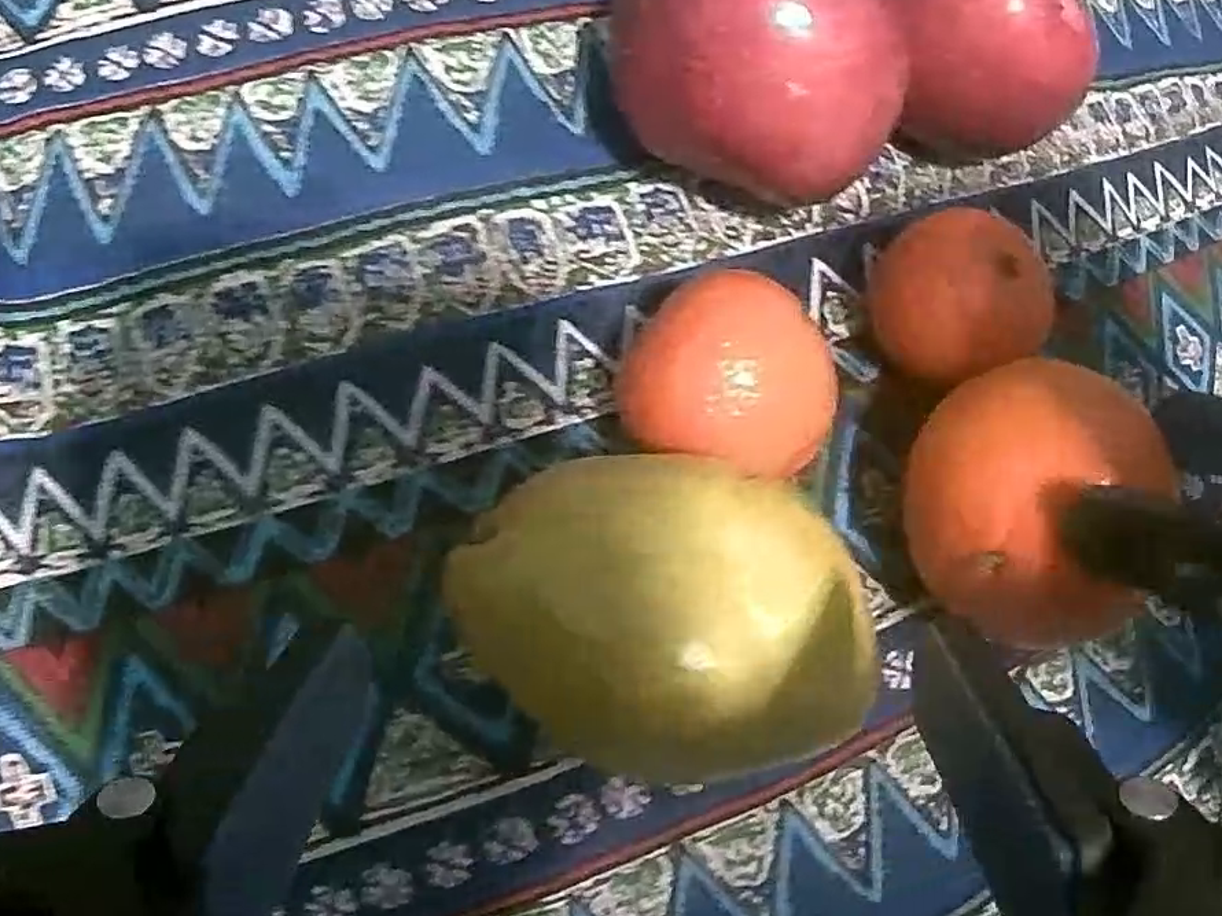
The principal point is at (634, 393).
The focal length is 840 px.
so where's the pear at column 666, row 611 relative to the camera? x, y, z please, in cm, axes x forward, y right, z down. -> (12.7, 0.5, 3.2)
